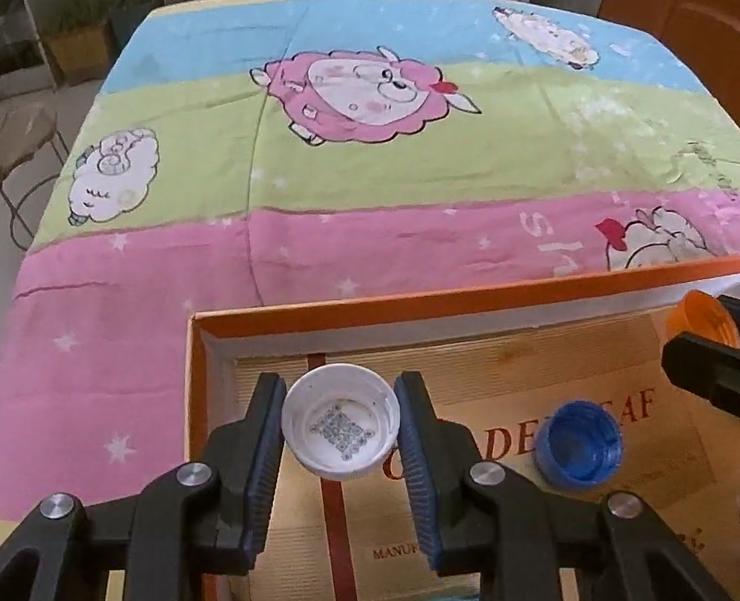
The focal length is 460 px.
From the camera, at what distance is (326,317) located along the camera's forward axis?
0.468 feet

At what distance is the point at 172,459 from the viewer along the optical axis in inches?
5.48

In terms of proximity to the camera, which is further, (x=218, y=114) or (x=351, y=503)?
(x=218, y=114)

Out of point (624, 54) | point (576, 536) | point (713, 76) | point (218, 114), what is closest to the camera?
point (576, 536)

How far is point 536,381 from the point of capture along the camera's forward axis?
0.536 feet

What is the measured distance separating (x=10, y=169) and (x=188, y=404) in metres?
0.990

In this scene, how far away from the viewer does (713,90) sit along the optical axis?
0.529 metres

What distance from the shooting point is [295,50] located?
0.279 metres

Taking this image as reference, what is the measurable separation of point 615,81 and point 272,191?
0.292 metres

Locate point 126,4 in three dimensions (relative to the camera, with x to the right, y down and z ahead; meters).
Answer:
(-0.836, -1.018, 1.186)

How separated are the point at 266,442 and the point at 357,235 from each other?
11.9cm

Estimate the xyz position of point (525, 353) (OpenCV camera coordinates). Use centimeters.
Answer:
(6.0, 2.1, 16.9)

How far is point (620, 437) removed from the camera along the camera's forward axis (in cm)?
13.8

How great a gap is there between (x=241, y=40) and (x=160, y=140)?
0.121 meters

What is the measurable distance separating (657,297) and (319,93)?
0.699 feet

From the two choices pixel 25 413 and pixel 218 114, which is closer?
pixel 25 413

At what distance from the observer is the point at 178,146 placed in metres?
0.220

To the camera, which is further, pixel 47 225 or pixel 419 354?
pixel 47 225

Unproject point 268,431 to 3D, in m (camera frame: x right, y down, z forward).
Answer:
(-0.022, 0.029, 0.096)

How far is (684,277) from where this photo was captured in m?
0.167

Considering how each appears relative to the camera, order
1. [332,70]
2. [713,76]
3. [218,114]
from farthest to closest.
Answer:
[713,76] → [332,70] → [218,114]

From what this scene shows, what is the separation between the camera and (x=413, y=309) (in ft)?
0.482
